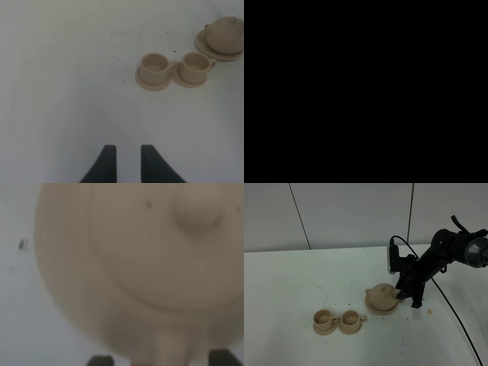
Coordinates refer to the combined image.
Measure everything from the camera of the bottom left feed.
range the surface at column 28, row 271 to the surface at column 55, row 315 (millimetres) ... 22
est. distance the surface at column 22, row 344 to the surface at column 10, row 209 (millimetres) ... 60
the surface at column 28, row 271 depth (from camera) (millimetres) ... 188
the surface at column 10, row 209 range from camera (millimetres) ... 189
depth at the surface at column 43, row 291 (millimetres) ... 188
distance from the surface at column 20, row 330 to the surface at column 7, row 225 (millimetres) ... 47
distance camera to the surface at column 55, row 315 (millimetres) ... 187
